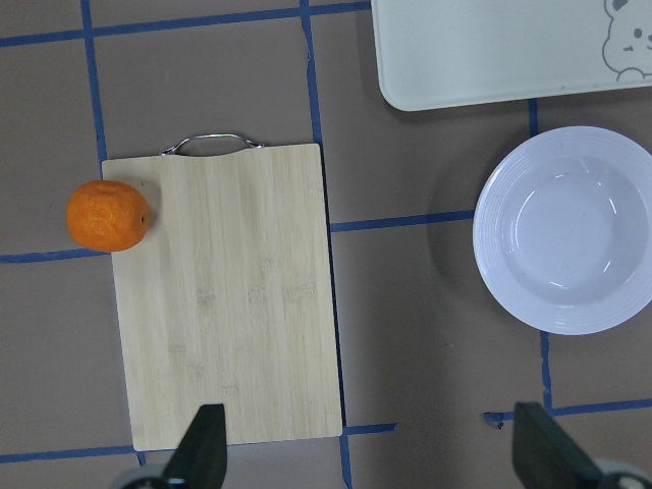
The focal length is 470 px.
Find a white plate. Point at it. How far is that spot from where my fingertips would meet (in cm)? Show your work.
Where the fingertips would meet: pixel (365, 415), depth ≈ 16.0 cm
White plate: pixel (562, 223), depth ≈ 53.0 cm
Forward = object depth - fingertip depth = 53.0 - 16.0 = 37.0 cm
Right of the fingertips ≈ 25.0 cm
Down from the fingertips ≈ -8.1 cm
Straight-line distance = √(forward² + right² + down²) = √(37.0² + 25.0² + (-8.1)²) = 45.4 cm
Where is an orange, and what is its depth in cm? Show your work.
Location: (107, 213)
Opposite edges: (108, 180), (108, 251)
Span in the image = 251 - 180 = 71 px
Real span ≈ 7.0 cm
Depth = focal length · real span / span in the image = 470 · 7.0 / 71 = 46.3 cm
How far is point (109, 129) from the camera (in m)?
0.526
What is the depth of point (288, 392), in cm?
54.2
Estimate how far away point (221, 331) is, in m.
0.536
